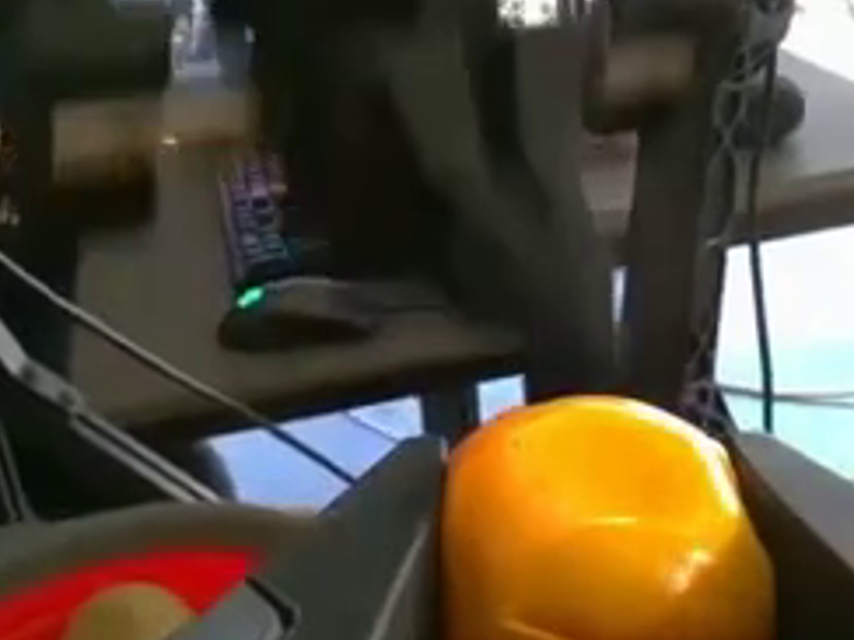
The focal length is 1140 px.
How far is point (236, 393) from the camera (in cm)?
83.2
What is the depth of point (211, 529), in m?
0.412
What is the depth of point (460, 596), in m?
0.087
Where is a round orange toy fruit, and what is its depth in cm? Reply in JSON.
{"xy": [603, 561], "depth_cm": 8.2}
